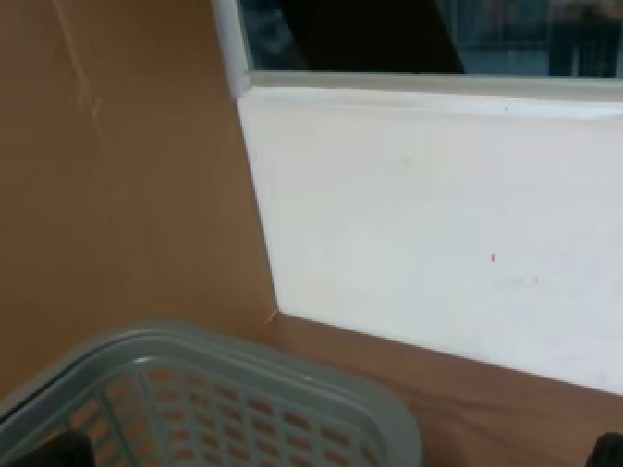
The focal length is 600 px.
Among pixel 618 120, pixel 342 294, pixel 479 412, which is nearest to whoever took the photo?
pixel 618 120

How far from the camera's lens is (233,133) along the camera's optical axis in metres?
0.809

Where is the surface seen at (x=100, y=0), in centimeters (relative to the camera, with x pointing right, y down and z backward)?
(-21.0, -23.2, -61.3)

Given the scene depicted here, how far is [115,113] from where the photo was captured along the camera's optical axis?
644 mm

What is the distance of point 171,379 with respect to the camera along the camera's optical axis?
0.509m

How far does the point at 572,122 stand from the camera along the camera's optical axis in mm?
605

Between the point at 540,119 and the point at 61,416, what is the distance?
528 mm

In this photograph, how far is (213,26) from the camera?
74.9 centimetres

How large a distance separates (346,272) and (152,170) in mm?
306

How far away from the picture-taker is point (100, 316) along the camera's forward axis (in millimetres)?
664

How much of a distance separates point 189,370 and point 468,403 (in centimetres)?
40.2

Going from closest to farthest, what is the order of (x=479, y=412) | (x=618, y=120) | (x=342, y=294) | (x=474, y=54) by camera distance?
(x=618, y=120) → (x=474, y=54) → (x=479, y=412) → (x=342, y=294)

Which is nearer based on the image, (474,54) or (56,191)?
(56,191)

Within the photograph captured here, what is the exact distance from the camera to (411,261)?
2.578 feet

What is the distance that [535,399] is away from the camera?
28.79 inches

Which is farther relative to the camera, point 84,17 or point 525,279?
point 525,279

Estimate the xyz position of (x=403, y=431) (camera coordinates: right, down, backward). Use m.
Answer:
(0.058, 0.124, -0.369)

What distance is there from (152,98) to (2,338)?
0.297 meters

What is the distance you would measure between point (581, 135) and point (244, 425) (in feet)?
1.426

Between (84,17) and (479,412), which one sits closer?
(84,17)

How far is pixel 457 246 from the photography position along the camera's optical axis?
74.0 cm

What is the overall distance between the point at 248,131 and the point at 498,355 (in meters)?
0.451

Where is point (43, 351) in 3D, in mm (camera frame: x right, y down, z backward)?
(-269, 119, -608)
